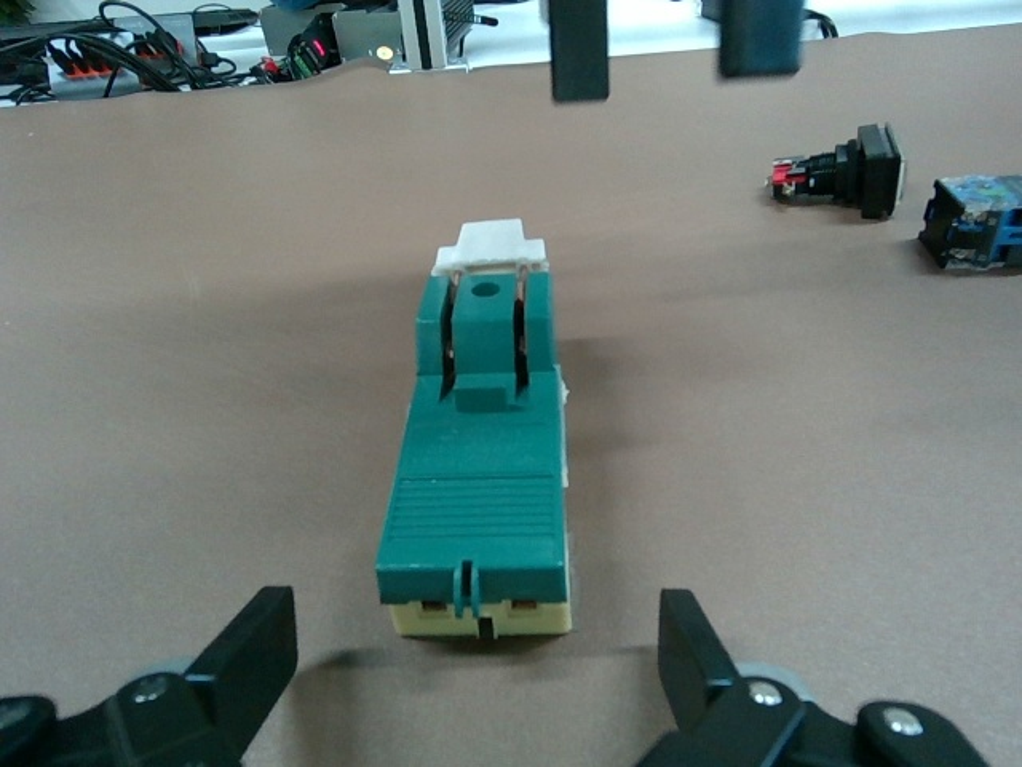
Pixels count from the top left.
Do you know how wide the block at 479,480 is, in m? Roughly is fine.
0.04 metres, roughly.
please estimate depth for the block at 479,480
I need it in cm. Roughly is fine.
Roughly 15 centimetres.
